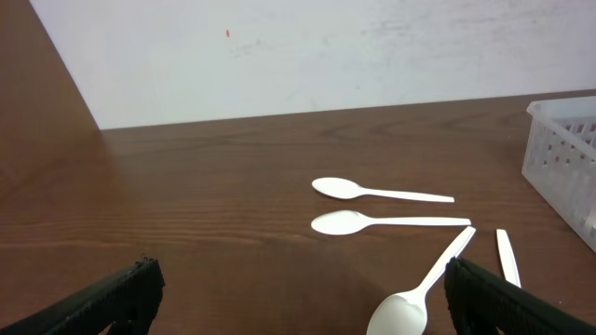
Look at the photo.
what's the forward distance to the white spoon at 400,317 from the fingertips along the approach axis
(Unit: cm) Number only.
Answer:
9.3
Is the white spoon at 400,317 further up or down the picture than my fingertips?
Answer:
down
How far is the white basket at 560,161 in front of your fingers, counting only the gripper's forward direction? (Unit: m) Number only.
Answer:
0.199
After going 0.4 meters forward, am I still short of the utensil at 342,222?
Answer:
no
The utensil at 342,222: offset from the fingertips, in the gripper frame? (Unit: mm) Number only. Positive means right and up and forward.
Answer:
[48, -134, 209]
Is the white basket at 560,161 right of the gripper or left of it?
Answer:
right
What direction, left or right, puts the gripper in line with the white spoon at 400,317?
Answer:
right
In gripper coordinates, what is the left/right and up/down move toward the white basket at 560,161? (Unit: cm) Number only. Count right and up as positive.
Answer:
[25.8, -5.2]
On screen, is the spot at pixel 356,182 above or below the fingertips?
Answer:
above
